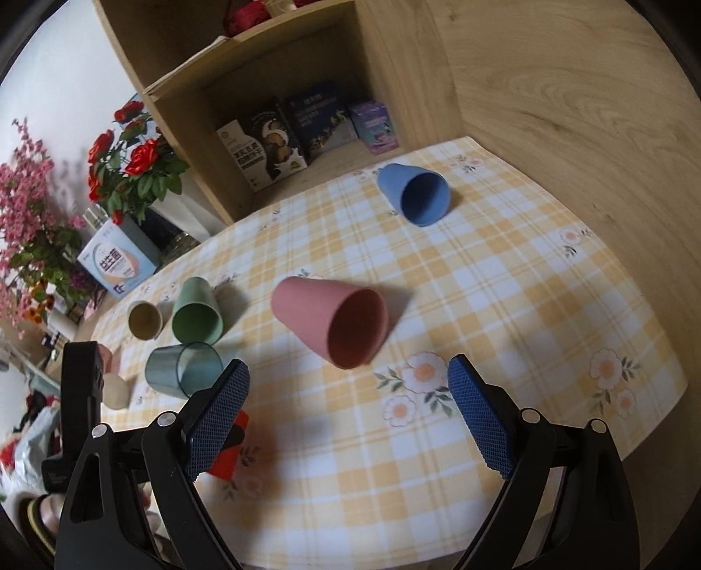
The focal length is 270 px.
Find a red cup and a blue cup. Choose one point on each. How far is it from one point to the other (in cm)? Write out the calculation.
Red cup: at (354, 309), depth ~ 25.9 cm
Blue cup: at (417, 193), depth ~ 35.4 cm
Offset across the image ~ 18.0 cm
Depth offset = 35.4 - 25.9 = 9.5 cm
Straight-line distance = sqrt(offset across the image**2 + depth offset**2) = sqrt(18.0**2 + 9.5**2) = 20.4 cm
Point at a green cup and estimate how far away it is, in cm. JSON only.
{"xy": [198, 321], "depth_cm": 35.2}
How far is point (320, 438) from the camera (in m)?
0.209
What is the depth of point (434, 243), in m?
0.307
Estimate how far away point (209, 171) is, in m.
0.495
